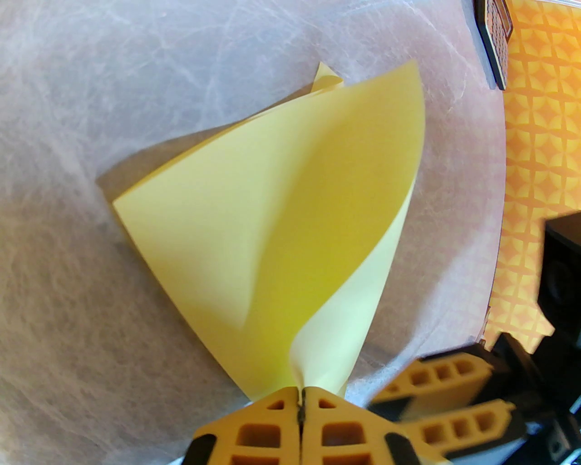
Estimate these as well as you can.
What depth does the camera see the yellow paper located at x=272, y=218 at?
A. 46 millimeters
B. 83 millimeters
B
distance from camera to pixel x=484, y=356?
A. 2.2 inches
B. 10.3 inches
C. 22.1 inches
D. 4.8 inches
D
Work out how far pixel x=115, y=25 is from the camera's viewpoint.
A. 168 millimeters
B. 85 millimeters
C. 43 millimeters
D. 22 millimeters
C
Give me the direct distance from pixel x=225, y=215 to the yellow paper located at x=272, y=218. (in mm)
15 millimeters
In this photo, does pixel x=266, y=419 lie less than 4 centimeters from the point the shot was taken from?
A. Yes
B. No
B
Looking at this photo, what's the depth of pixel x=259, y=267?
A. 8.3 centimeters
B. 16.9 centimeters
A
